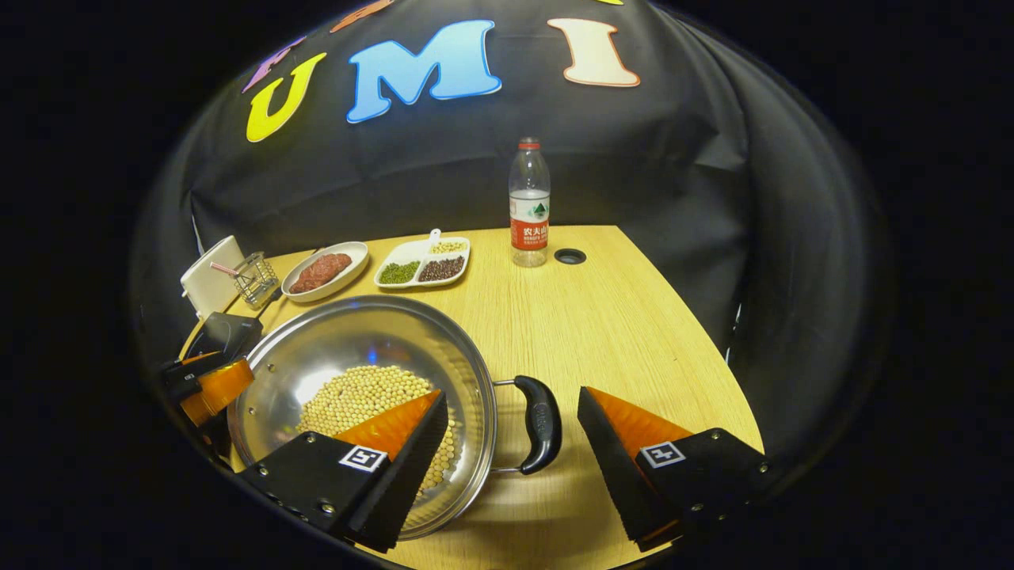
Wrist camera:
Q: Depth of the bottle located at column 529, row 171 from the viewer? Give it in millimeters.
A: approx. 324 millimeters
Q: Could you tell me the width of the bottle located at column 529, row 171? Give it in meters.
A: approx. 0.058 meters
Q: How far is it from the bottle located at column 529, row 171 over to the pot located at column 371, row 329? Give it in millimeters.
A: approx. 309 millimeters
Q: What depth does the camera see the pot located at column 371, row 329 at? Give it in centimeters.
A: approx. 24.1 centimeters
